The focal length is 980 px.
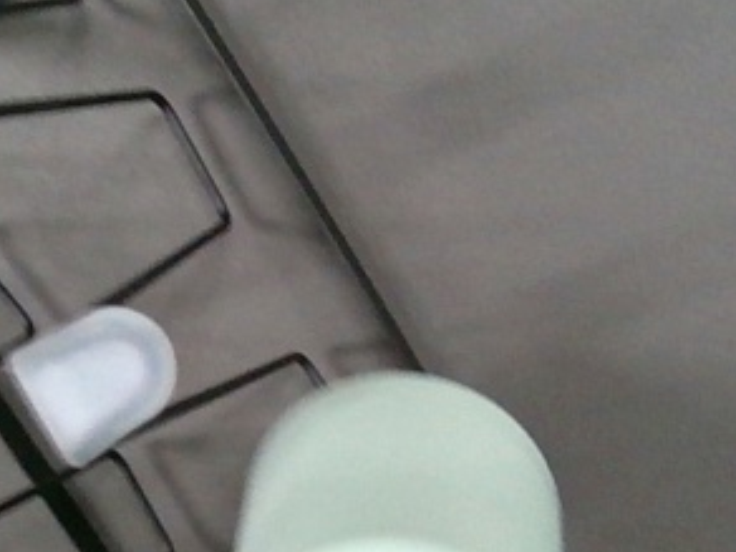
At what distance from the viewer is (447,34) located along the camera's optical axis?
0.952 feet

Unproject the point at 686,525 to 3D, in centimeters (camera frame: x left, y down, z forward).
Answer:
(-10.2, 8.0, 30.6)

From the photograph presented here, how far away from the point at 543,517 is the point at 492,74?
0.15m

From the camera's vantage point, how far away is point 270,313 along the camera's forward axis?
1.017ft

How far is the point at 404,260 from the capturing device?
30.2cm

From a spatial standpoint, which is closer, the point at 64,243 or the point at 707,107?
the point at 707,107

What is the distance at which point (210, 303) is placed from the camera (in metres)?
0.31

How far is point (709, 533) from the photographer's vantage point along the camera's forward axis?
1.002 feet

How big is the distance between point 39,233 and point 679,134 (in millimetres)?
198

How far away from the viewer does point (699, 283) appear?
0.962 ft

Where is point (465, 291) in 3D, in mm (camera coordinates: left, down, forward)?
(-29, 5, 302)

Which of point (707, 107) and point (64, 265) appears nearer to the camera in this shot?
point (707, 107)

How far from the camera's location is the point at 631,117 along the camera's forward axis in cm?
28.8

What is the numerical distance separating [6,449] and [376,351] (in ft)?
0.44

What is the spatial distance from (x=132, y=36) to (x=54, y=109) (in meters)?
0.03

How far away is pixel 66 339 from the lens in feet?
0.51

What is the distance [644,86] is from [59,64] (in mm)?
173

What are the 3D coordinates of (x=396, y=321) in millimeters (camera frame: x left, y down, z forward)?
(-9, 15, 306)

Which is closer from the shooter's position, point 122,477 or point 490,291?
point 490,291

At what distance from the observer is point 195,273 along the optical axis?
311mm

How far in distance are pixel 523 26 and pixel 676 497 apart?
15.1 centimetres
